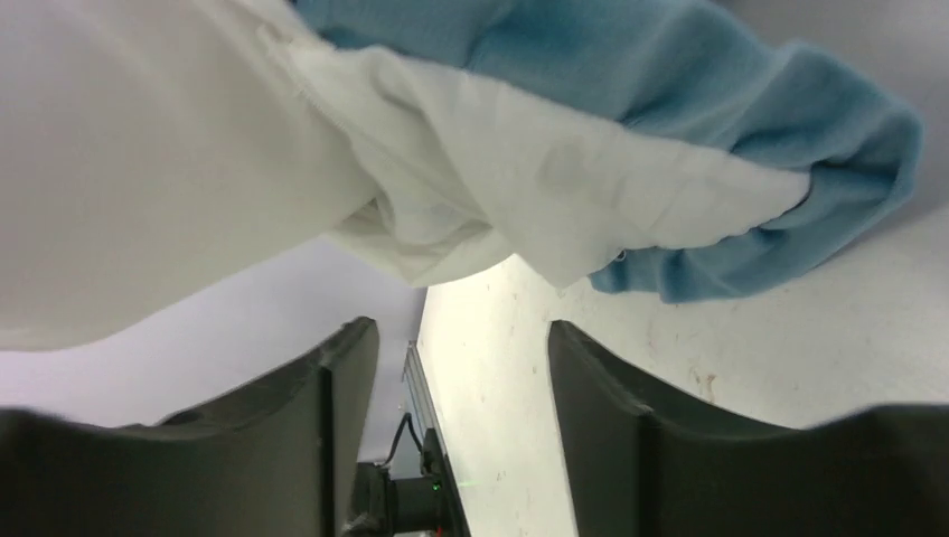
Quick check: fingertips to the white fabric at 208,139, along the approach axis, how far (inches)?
1.8 inches

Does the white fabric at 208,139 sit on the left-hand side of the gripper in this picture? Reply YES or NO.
YES

